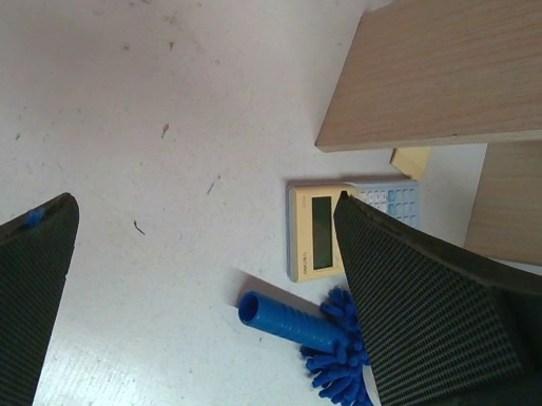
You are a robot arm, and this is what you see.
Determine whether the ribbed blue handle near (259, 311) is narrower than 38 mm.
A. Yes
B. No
A
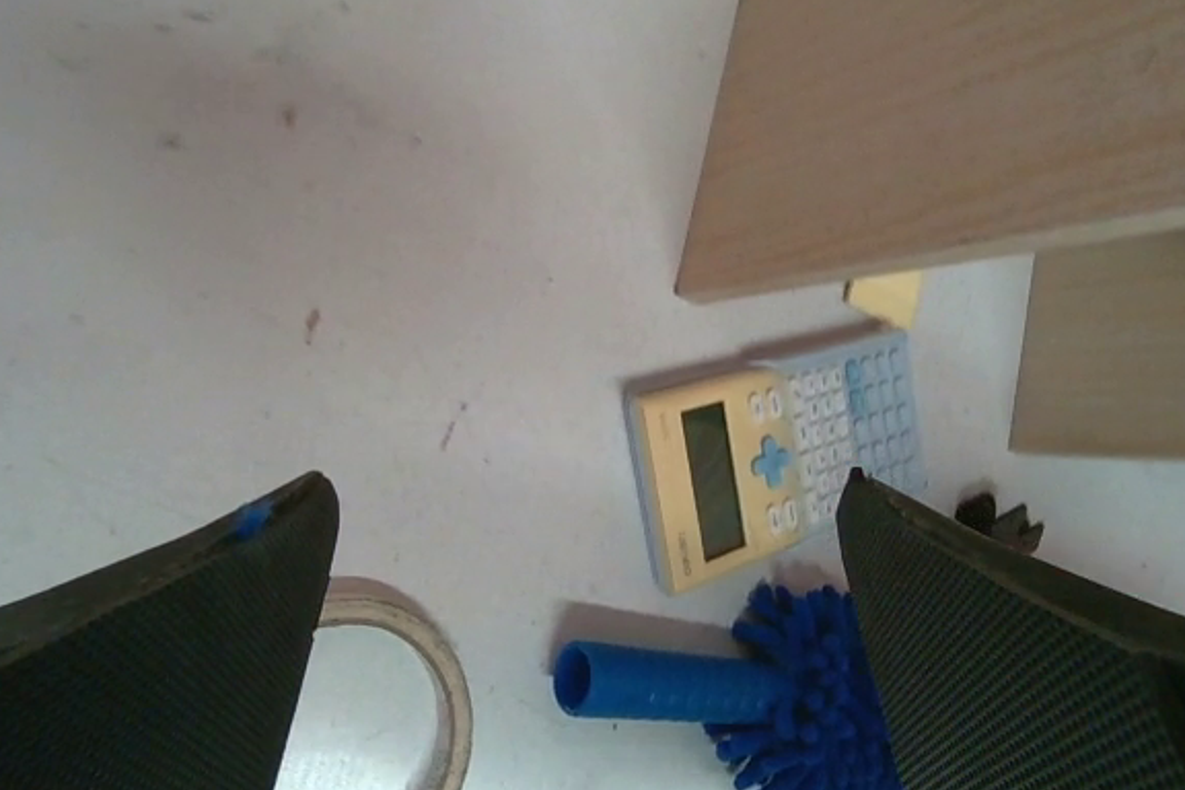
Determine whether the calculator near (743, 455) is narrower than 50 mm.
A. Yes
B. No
B
